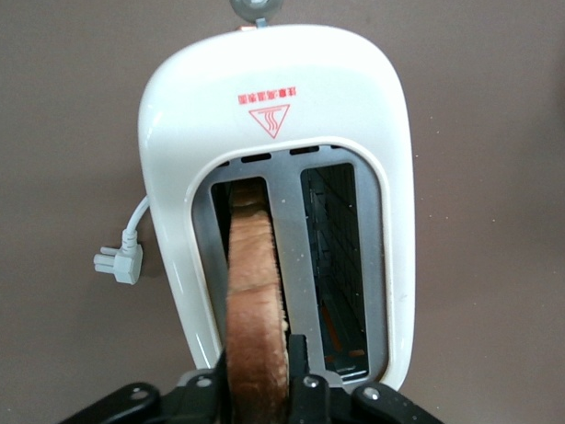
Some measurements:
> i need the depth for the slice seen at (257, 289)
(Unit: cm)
12.7
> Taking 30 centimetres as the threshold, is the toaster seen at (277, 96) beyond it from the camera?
Nope.
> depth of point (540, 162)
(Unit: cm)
34.8
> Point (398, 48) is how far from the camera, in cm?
30.3
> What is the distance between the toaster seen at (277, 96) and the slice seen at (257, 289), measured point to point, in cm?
7.9
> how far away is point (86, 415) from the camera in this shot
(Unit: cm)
10.0
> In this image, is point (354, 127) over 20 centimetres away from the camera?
Nope.
